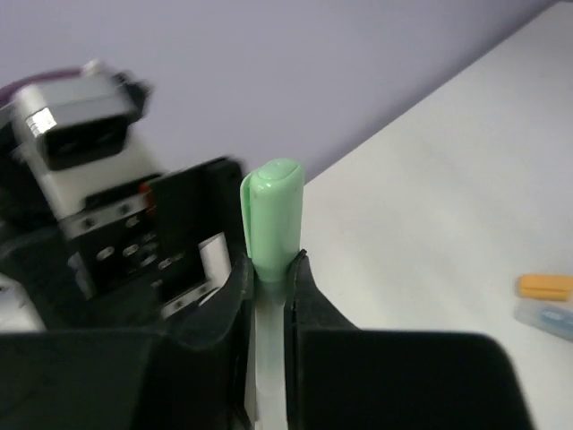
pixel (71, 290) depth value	0.17 m
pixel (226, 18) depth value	0.52 m
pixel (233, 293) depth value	0.10 m
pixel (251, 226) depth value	0.13 m
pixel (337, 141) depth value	0.67 m
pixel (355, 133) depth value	0.67 m
